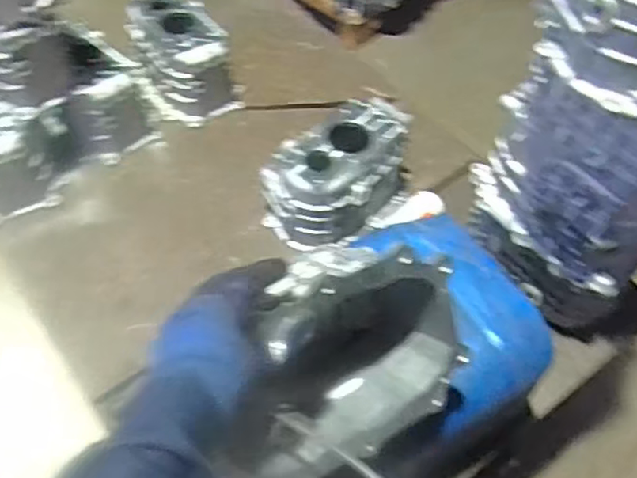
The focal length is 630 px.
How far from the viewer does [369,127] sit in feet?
3.591

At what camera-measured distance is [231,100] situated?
1.380 metres

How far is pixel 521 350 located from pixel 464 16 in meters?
1.529

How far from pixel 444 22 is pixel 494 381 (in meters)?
1.612

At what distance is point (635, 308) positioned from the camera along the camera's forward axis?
112.8 cm

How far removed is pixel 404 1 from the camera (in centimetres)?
228.9

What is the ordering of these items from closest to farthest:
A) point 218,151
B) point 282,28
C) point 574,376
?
point 574,376, point 218,151, point 282,28

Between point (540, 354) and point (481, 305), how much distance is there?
0.096m

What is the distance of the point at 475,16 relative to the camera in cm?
197.5

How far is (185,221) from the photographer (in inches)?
45.61

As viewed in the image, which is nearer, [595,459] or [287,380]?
[287,380]

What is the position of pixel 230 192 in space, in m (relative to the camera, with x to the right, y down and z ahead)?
(-0.166, -0.087, 1.190)

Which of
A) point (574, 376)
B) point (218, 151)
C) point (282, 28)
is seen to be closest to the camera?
point (574, 376)

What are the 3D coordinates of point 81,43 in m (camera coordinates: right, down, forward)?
(-0.435, -0.359, 1.158)

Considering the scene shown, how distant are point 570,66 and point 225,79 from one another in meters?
0.803

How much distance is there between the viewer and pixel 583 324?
3.453 ft

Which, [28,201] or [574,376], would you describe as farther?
[28,201]

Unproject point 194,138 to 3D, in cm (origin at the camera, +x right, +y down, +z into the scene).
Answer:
(-26.4, -21.2, 134.0)

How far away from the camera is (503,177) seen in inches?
38.92

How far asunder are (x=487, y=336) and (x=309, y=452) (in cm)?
30.4

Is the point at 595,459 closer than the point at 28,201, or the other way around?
the point at 28,201

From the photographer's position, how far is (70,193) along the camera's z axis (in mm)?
1189

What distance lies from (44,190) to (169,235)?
25.3 centimetres
